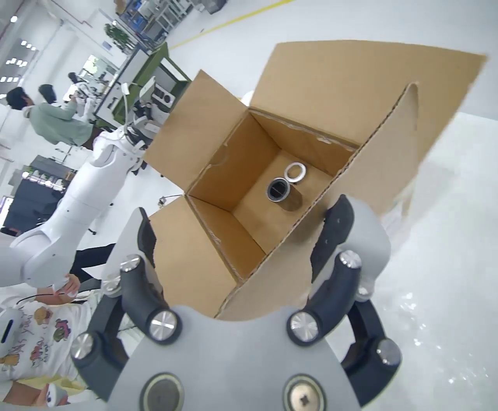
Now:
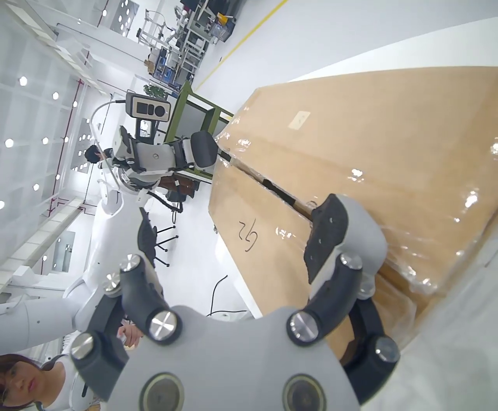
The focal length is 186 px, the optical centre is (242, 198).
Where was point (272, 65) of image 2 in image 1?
[253, 60]
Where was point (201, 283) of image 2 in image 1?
hidden
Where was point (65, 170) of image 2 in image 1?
out of view
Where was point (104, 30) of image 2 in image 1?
out of view
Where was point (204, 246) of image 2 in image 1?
hidden
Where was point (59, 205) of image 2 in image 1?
out of view
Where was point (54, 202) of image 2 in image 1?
out of view
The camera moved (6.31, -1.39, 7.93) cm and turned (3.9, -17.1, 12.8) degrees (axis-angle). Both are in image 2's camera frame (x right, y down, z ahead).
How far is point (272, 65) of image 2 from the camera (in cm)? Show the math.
In image 1: (253, 60)
Lens distortion: small
Corrected for the turn = (253, 60) rotated by (-3.9, 17.1, -12.8) degrees = (279, 69)
Disparity in x = 279 − 272 = 7 px, too small to triangulate
Depth by eye ≈ 188.4 cm
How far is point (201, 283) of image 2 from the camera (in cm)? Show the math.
In image 1: hidden, so can't triangulate
Depth by eye ≈ 202.9 cm
